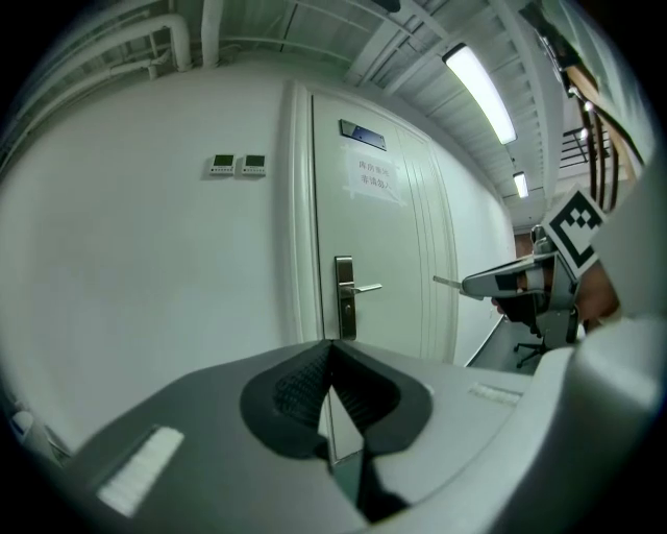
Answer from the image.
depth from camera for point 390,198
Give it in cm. 67.8 cm
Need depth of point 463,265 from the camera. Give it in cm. 93.3 cm
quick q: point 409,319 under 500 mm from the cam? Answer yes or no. No
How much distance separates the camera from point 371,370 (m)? 0.067 m
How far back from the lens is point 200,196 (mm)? 390 mm
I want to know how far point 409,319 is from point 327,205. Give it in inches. 25.1 in
